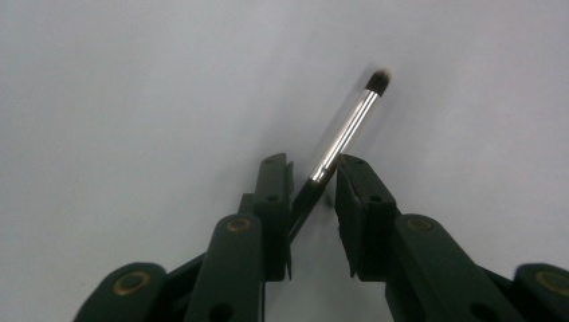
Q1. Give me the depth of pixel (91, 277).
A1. It's about 4.1 inches away.

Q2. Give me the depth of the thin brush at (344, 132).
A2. It's about 4.6 inches away.

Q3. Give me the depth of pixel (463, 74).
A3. It's about 4.9 inches away.

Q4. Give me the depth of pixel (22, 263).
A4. It's about 4.0 inches away.

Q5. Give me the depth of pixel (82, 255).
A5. It's about 4.1 inches away.

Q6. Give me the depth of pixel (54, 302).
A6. It's about 4.0 inches away.

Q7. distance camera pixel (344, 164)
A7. I'd estimate 3.6 inches.

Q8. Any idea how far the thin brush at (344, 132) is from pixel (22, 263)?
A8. 4.9 inches

